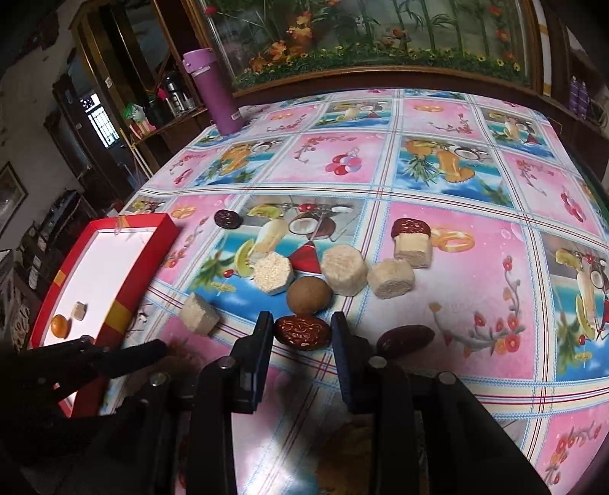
Question: Can you tell how far pixel (133, 365) is from the camera?
Answer: About 119 mm

Question: In this photo, does pixel (173, 278) lie less than 100 mm from the point the shot was taken from? Answer yes or no.
Answer: No

Question: Along the camera's optical axis, how much farther is pixel (290, 108) than pixel (396, 132)?
Answer: About 168 mm

Question: Would you say pixel (414, 248) is behind pixel (246, 284), depth-wise, from the camera's view? Answer yes or no.
Answer: No

Question: Camera-to-pixel (192, 177) range?
Answer: About 341 mm

